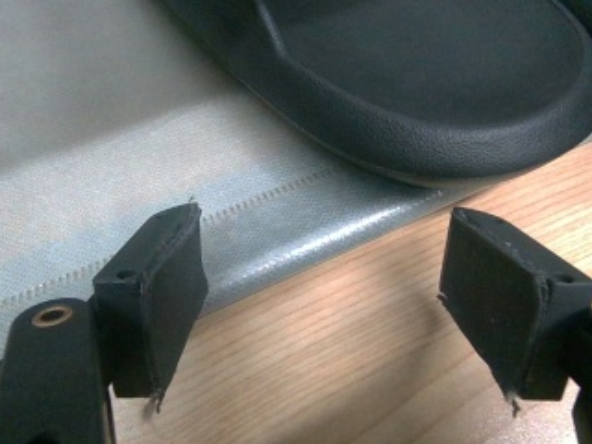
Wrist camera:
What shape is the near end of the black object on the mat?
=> It is rounded, with a smooth curved edge.
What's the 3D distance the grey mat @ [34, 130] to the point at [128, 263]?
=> Approximately 11.5 centimeters.
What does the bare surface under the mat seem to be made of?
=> Wood or wood-look laminate
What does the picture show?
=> A black slipper-like object rests on a grey, stitched-edge mat over a light wood-grain surface, with two dark gripper fingers in the foreground.
